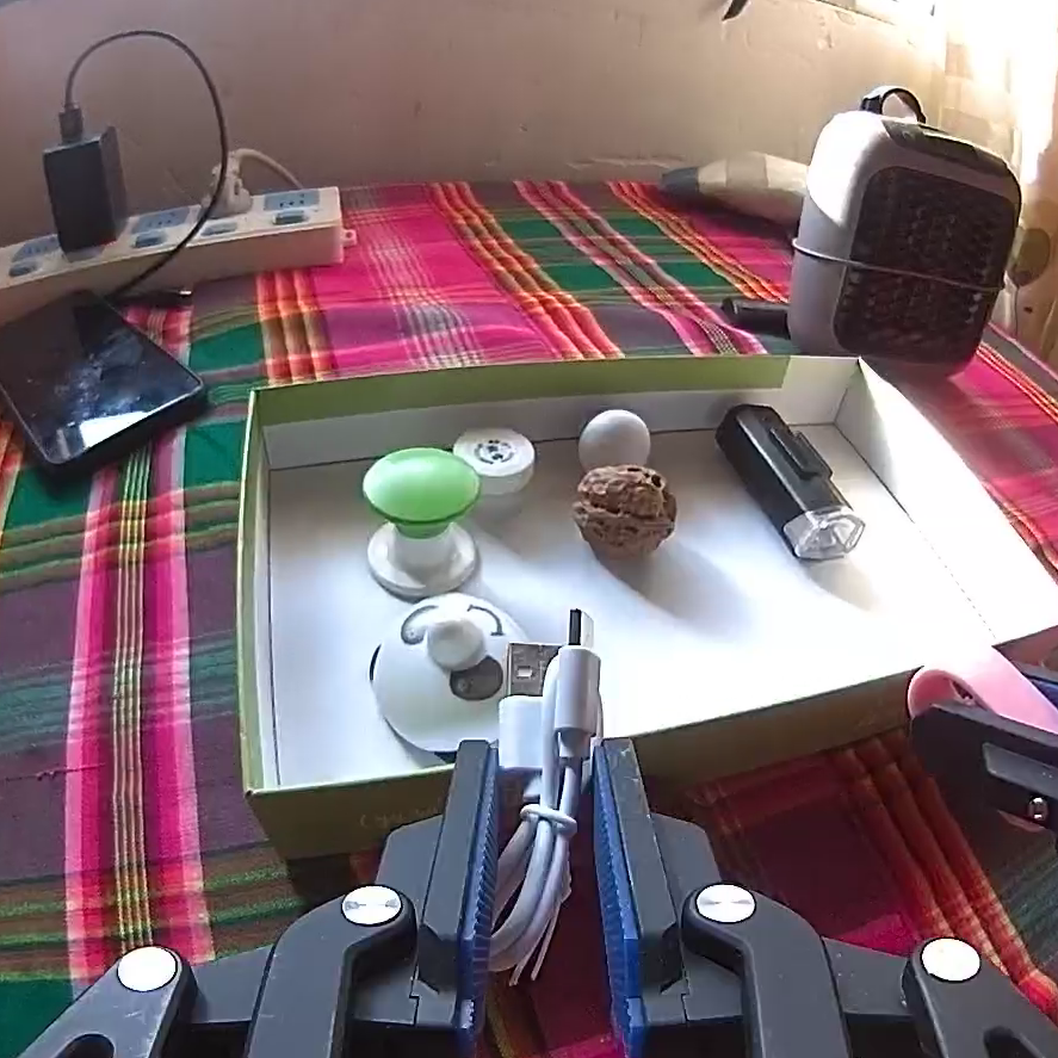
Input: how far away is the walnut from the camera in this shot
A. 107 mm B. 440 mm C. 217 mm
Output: C
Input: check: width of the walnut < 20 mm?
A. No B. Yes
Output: A
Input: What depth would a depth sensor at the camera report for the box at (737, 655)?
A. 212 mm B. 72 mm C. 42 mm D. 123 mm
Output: A
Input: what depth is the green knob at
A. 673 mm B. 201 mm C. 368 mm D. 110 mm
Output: B
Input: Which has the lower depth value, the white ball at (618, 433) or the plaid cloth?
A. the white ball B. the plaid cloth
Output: B
